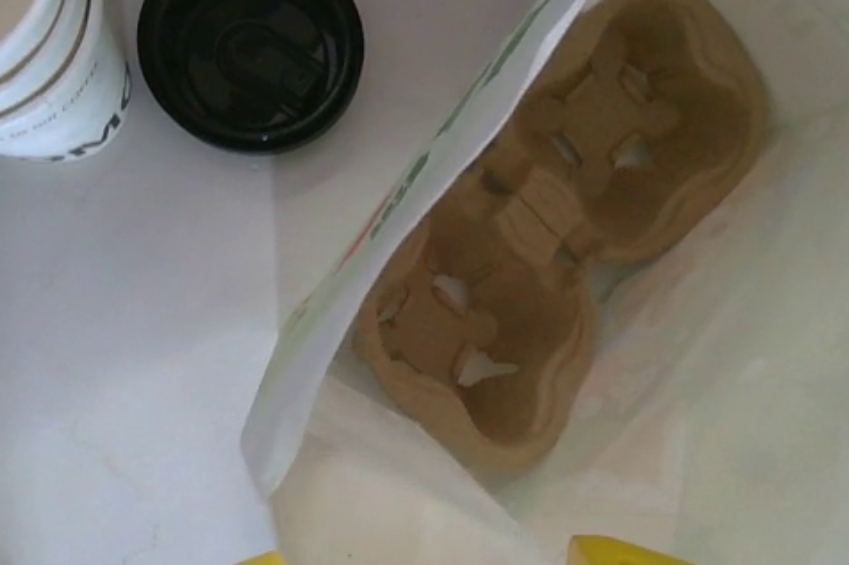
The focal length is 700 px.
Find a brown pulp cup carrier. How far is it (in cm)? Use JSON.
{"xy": [534, 212], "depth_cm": 28.0}
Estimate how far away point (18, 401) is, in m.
0.289
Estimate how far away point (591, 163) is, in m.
0.297
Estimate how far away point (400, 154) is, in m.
0.322
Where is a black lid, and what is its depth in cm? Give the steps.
Position in the image: (252, 36)
Endpoints: (138, 42), (362, 42)
Size in pixels = 362 - 138 = 224 px
True size ≈ 8.9 cm
Depth = focal length · true size / size in pixels = 700 · 8.9 / 224 = 27.8 cm
